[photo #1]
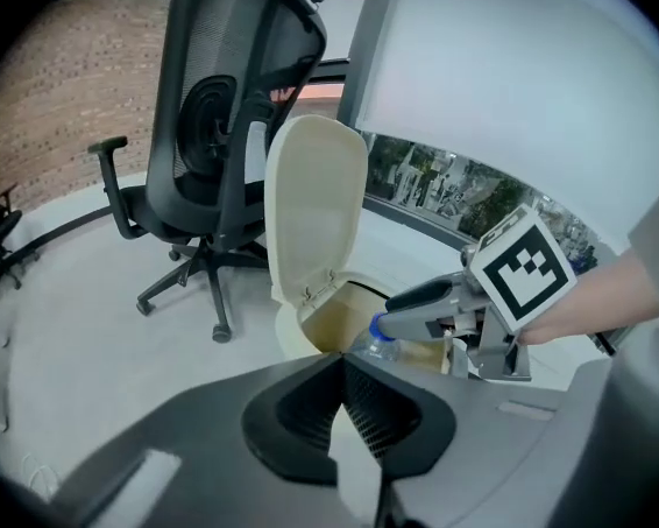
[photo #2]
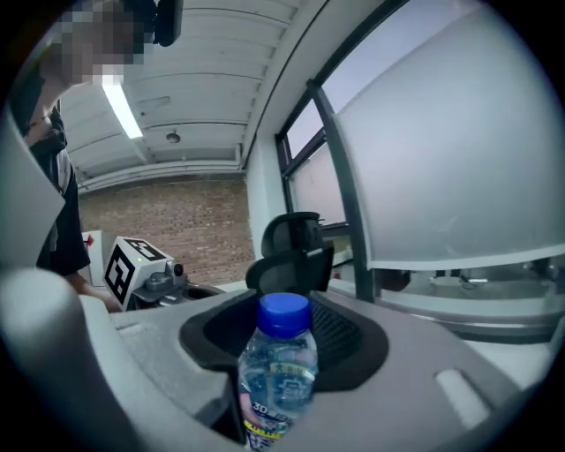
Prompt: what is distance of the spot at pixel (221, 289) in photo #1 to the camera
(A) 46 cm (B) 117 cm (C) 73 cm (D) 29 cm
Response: C

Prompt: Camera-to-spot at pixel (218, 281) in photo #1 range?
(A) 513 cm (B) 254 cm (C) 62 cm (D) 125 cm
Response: C

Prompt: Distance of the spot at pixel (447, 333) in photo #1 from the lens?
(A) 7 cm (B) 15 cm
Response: B

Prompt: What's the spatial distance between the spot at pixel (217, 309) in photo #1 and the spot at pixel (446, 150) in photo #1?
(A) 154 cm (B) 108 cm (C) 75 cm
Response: B

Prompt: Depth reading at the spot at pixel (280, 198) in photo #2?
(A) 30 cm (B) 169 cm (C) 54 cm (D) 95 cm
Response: B

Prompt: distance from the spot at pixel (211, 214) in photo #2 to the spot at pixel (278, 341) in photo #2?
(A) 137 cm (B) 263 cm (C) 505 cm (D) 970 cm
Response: B

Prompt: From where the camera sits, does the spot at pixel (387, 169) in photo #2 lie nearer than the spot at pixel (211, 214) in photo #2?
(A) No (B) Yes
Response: B

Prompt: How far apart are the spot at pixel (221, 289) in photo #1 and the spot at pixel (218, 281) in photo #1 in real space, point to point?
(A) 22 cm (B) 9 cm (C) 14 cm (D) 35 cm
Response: C

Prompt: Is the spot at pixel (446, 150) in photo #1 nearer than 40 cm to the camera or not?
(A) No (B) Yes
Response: A

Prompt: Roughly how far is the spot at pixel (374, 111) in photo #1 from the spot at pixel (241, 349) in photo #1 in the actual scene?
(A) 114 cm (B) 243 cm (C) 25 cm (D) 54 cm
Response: A

